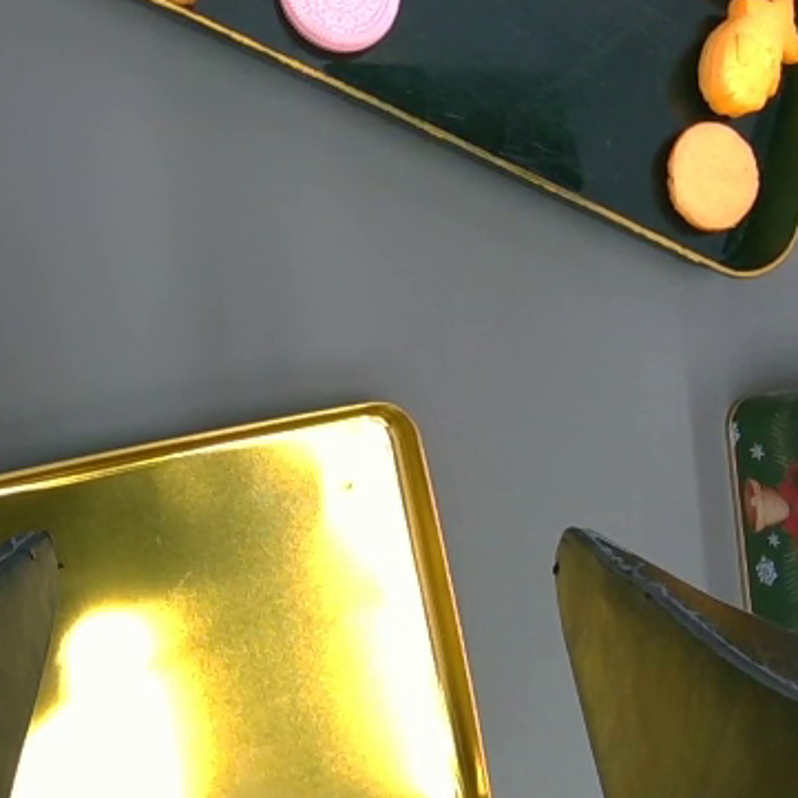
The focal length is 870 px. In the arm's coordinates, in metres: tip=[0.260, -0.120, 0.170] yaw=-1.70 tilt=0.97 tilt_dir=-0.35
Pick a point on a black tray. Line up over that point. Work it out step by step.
Black tray: pixel (544, 65)
Going straight down, the gripper lands at: (178, 525)
Offset right in the picture ≈ 0.140 m
Offset up in the picture ≈ 0.177 m
Picture right, in the arm's axes = (cos(yaw), sin(yaw)) = (cos(-1.70), sin(-1.70)) = (-0.129, -0.992)
Picture up, in the arm's axes = (-sin(yaw), cos(yaw)) = (0.992, -0.129)
Move = offset right × picture right + offset up × picture up = 0.140 × (-0.129, -0.992) + 0.177 × (0.992, -0.129) = (0.158, -0.162) m
Target = tip + move = (0.260, -0.120) + (0.158, -0.162) = (0.418, -0.282) m
Length of the move = √(0.158² + (-0.162)²) = 0.226 m
Lined up before the move (within 0.02 m)? 0.226 ≥ 0.02, so no
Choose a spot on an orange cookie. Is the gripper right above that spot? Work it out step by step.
Orange cookie: pixel (712, 173)
Going straight down, the gripper lands at: (178, 525)
Offset right in the picture ≈ 0.213 m
Offset up in the picture ≈ 0.139 m
Picture right, in the arm's axes = (cos(yaw), sin(yaw)) = (cos(-1.70), sin(-1.70)) = (-0.129, -0.992)
Picture up, in the arm's axes = (-sin(yaw), cos(yaw)) = (0.992, -0.129)
Move = offset right × picture right + offset up × picture up = 0.213 × (-0.129, -0.992) + 0.139 × (0.992, -0.129) = (0.110, -0.229) m
Target = tip + move = (0.260, -0.120) + (0.110, -0.229) = (0.370, -0.349) m
Length of the move = √(0.110² + (-0.229)²) = 0.254 m
Lined up (within 0.02 m)? 0.254 ≥ 0.02, so no
